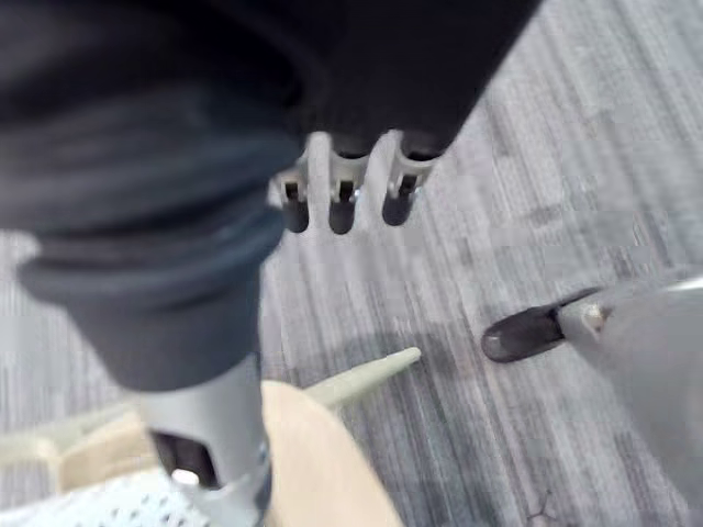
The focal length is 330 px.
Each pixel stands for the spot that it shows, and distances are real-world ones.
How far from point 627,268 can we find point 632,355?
1.113 ft

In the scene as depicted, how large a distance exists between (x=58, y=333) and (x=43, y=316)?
0.12 m

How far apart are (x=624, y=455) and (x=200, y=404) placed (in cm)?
62.6

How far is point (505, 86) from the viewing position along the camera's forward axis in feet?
1.94

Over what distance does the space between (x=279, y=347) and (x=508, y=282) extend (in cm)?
46.0

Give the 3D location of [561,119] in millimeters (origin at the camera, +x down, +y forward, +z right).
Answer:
(-258, 549, 364)

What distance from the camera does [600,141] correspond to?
1.723ft

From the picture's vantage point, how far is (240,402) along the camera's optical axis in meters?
0.09

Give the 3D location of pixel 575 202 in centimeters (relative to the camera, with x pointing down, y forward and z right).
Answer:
(-11.6, 52.8, 37.0)

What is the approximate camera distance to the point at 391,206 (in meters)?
0.17

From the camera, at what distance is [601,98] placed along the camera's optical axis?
531 millimetres

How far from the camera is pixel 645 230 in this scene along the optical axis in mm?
488

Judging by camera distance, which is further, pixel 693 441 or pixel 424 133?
pixel 693 441

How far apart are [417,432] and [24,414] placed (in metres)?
1.34

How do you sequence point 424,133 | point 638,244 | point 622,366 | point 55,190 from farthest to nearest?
point 638,244 → point 622,366 → point 424,133 → point 55,190

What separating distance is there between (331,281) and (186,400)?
60.3 cm

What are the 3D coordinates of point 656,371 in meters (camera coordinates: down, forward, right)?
(0.059, 0.207, 0.197)

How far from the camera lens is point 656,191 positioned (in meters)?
0.49

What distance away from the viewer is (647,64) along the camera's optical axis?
1.679ft

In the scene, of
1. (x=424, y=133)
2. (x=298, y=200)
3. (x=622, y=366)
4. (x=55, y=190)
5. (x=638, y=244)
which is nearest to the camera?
(x=55, y=190)

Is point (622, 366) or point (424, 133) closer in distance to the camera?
point (424, 133)

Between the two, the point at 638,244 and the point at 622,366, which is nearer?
the point at 622,366

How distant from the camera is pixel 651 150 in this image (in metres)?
0.50
